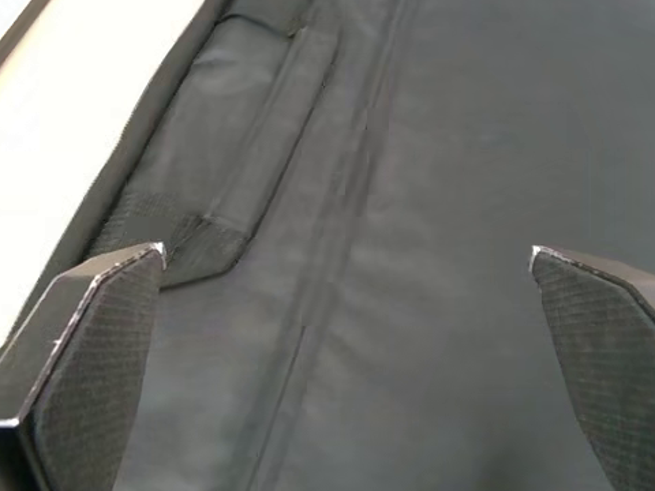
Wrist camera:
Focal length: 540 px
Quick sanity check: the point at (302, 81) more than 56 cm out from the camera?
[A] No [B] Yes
A
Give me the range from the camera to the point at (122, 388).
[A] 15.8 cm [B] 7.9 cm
B
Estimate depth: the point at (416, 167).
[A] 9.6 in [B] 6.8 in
A
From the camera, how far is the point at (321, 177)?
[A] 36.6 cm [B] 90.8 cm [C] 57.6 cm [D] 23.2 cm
D
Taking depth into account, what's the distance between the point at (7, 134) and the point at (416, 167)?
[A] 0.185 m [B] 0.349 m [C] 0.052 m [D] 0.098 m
A
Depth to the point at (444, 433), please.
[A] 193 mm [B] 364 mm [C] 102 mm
A
